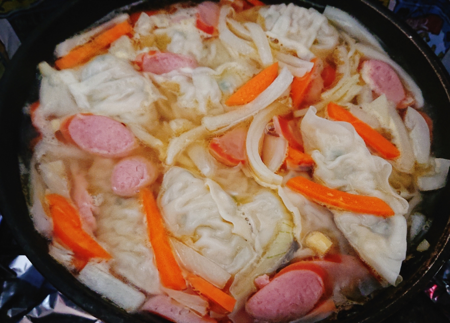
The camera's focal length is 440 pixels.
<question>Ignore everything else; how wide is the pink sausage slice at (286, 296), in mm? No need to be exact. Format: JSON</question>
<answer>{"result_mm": 21}</answer>
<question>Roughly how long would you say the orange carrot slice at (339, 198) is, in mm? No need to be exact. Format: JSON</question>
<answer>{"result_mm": 57}</answer>
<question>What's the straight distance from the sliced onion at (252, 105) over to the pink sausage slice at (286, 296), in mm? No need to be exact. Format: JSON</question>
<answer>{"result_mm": 106}</answer>
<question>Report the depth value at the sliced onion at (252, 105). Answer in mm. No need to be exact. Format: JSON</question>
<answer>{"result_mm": 254}</answer>
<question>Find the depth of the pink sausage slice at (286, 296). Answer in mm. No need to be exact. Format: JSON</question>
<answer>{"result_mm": 210}</answer>
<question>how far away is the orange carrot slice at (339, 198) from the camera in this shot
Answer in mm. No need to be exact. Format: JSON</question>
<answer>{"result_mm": 229}</answer>
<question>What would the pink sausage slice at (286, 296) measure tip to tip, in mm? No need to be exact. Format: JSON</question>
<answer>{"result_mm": 39}</answer>
